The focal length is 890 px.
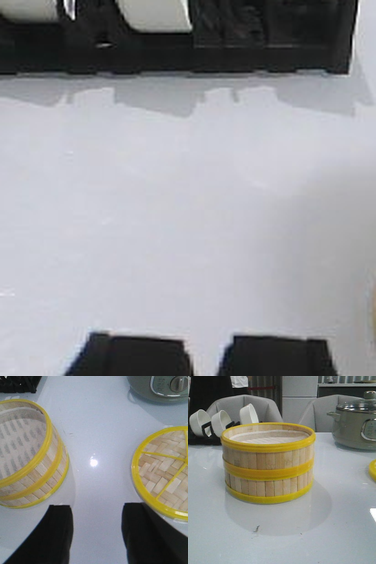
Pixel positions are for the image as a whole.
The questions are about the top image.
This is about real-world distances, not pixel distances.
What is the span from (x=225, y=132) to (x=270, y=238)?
0.377 ft

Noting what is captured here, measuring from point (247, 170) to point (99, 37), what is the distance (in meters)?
0.170

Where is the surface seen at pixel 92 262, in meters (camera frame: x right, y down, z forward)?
(-0.056, 0.043, 0.525)

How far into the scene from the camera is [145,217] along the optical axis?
0.558 metres

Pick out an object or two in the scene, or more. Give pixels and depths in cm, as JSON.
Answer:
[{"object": "black dish rack", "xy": [79, 28], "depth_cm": 66.8}]

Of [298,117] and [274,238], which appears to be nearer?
[274,238]

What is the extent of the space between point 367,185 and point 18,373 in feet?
0.857

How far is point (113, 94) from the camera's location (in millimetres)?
668

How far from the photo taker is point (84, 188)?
1.902ft

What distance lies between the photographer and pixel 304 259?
0.531 metres

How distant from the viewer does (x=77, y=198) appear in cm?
57.3

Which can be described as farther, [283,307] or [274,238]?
[274,238]

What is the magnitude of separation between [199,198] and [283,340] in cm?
46.5

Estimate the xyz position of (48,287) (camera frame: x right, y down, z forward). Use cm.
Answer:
(-7.9, 5.6, 50.7)

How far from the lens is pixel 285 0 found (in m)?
0.686

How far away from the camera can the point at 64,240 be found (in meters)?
0.541

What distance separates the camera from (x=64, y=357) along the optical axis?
46.6 centimetres

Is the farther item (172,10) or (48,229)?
(172,10)
